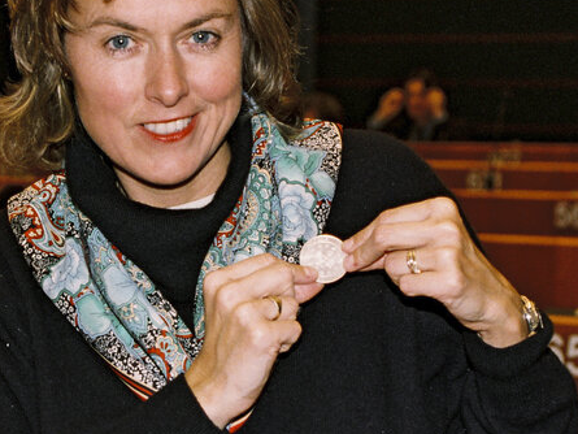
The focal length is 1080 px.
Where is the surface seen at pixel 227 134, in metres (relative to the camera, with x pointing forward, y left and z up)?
(1.47, 0.08, 0.11)

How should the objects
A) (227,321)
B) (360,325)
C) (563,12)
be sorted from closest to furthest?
(227,321) → (360,325) → (563,12)

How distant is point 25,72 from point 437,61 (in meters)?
11.2

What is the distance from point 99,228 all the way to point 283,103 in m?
0.32

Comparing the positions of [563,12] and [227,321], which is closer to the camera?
[227,321]

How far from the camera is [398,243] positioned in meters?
1.14

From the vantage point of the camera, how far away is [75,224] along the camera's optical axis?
4.46 ft

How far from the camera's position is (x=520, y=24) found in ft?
39.6

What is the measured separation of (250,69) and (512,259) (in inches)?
115

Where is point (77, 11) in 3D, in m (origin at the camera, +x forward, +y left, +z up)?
(1.26, 0.25, 0.24)

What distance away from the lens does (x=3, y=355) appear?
130 centimetres

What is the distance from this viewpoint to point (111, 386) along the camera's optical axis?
1304mm

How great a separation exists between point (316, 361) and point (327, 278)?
16 centimetres

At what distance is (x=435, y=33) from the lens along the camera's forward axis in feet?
40.6

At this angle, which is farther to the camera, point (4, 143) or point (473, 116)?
point (473, 116)

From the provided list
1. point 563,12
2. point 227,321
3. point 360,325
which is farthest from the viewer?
point 563,12

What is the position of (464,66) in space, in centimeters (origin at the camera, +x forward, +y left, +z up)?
(1228, -200, 171)

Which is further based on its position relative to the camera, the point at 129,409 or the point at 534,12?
the point at 534,12

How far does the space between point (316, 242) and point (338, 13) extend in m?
11.7

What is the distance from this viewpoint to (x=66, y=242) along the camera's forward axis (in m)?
1.34

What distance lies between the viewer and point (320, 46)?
12756 mm

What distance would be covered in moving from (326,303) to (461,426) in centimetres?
22

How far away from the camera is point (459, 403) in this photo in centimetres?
133
